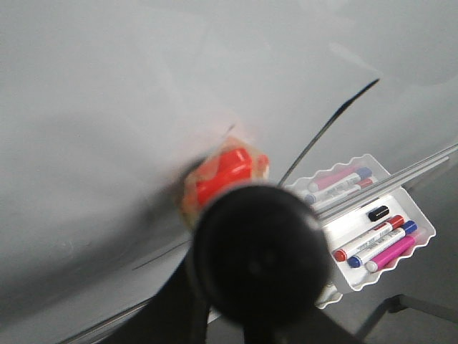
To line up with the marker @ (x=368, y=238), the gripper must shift right.
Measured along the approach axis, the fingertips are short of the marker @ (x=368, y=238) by 12.8 inches.
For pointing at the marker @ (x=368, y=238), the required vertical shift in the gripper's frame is down.
